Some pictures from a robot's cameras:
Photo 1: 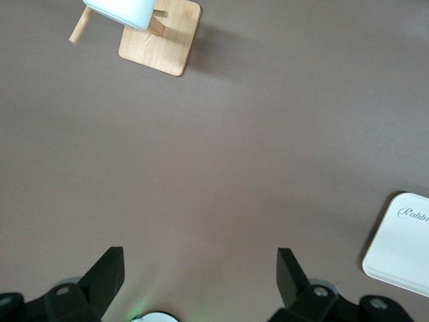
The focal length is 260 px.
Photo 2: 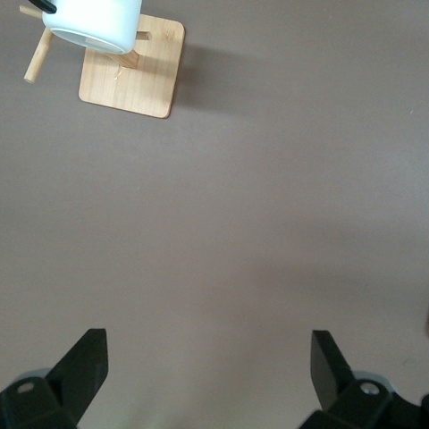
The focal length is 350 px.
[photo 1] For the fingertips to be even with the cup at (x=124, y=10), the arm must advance 18.2 centimetres.
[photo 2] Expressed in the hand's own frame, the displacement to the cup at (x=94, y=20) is 11.7 centimetres to the left, 23.2 centimetres up and 17.7 centimetres forward.
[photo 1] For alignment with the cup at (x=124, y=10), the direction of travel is left.
